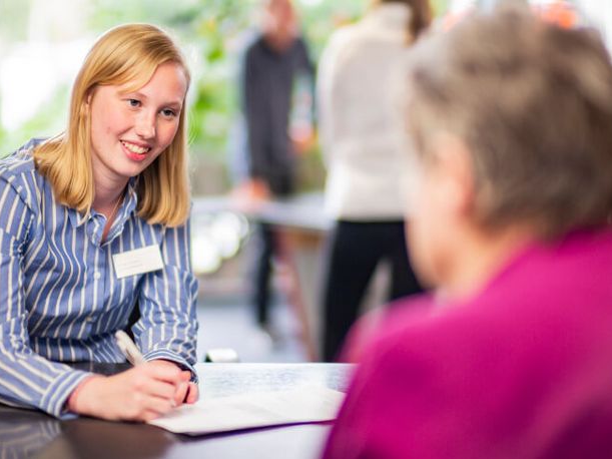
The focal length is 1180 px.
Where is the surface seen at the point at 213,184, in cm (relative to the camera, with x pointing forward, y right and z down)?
(720, -56, -27)

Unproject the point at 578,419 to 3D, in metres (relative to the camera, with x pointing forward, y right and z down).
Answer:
(0.84, 0.20, 0.14)

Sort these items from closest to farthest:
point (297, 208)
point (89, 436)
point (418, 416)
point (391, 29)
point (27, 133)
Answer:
1. point (418, 416)
2. point (89, 436)
3. point (391, 29)
4. point (297, 208)
5. point (27, 133)

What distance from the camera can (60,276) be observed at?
2.13m

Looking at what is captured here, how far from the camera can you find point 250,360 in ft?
18.1

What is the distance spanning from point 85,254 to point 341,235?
1.98 metres

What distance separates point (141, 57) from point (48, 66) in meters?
4.99

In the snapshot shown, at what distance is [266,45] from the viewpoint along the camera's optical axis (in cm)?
606

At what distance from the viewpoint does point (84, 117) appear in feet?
6.89

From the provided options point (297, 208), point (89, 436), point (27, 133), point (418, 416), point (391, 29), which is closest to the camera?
point (418, 416)

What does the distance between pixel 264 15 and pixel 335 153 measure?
215 cm

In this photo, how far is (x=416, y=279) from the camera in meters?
3.97

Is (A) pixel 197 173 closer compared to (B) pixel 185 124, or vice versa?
(B) pixel 185 124

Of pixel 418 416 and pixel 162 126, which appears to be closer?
pixel 418 416

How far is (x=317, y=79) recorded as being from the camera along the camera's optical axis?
276 inches

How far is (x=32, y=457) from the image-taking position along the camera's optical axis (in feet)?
5.07

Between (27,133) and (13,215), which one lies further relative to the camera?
(27,133)

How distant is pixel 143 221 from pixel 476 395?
1.41 metres

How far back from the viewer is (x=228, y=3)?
7.02 metres

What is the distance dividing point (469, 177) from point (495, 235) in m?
0.05

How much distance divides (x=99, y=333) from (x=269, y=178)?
153 inches

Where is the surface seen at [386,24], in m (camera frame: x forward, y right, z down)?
(3.90, 0.27, -0.68)

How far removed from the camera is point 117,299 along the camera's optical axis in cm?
218
